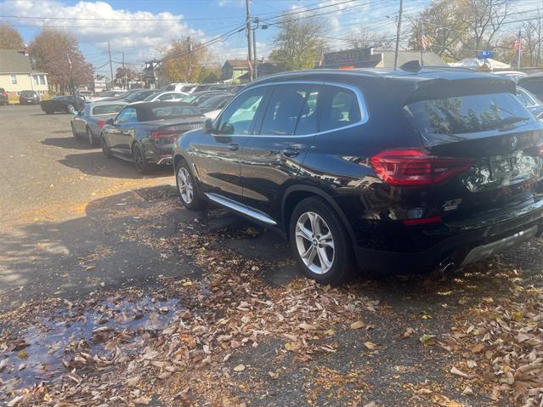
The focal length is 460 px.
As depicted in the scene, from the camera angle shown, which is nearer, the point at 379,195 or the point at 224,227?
the point at 379,195

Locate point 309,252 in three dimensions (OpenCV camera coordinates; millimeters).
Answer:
(345, 445, 4129)

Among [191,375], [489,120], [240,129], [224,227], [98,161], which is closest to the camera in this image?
[191,375]

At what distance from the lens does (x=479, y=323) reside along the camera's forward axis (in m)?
3.26

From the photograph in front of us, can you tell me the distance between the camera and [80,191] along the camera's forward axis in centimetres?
892

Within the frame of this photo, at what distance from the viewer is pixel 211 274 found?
4.56 meters

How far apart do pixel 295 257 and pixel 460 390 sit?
201 cm

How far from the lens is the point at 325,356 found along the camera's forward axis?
3043mm

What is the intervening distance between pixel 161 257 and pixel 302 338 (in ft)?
7.75

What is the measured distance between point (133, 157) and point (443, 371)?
356 inches

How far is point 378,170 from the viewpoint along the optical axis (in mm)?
3257

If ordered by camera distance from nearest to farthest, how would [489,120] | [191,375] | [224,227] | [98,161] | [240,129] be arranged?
[191,375] < [489,120] < [240,129] < [224,227] < [98,161]

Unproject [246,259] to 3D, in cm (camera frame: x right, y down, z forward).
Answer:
(-27, 60, 489)

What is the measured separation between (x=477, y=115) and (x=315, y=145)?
1.27 metres

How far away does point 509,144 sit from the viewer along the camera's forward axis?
3445 millimetres

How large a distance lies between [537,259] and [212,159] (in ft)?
12.1

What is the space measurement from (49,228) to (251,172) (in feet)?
11.7

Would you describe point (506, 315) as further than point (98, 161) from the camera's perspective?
No

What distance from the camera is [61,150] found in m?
14.5

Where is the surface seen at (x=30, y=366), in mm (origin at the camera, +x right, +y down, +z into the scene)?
(-1708, 1154, 3233)

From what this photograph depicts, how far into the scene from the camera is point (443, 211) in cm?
321

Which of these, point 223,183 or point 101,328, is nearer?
point 101,328

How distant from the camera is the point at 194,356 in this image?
3160mm
